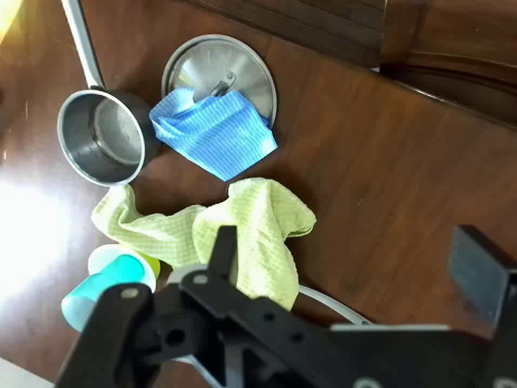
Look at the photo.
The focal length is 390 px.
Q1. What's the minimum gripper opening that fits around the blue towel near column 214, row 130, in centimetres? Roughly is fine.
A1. The physical width of the blue towel near column 214, row 130 comes out to 16 cm.

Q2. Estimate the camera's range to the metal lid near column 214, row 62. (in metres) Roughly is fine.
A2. Looking through the camera, the metal lid near column 214, row 62 is about 0.61 m away.

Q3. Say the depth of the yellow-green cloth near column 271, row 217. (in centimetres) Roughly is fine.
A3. From where the picture was taken, the yellow-green cloth near column 271, row 217 is about 61 cm away.

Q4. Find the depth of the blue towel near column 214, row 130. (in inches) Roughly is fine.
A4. The blue towel near column 214, row 130 appears at a camera distance of 23 in.

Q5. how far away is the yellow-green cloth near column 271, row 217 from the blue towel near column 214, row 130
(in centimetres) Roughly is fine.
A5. From the blue towel near column 214, row 130 to the yellow-green cloth near column 271, row 217 it is 16 cm.

